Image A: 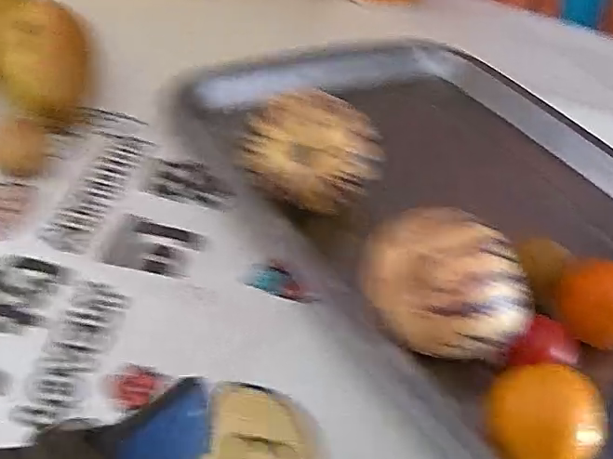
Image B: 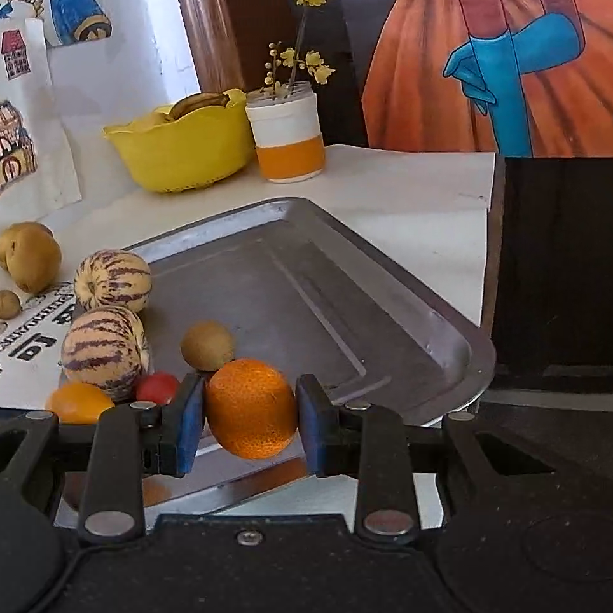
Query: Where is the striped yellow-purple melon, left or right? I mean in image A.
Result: right
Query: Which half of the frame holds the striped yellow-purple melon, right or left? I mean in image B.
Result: left
